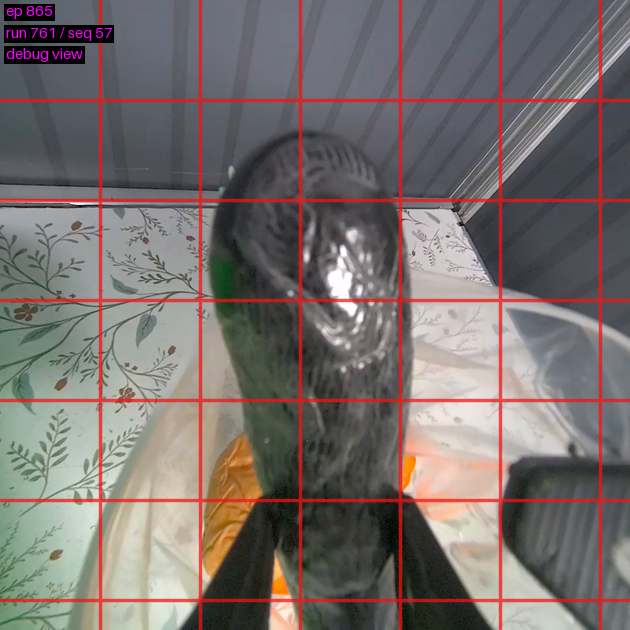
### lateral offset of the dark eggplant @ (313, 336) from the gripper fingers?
left: 3 millimeters

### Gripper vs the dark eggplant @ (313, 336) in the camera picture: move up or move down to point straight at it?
up

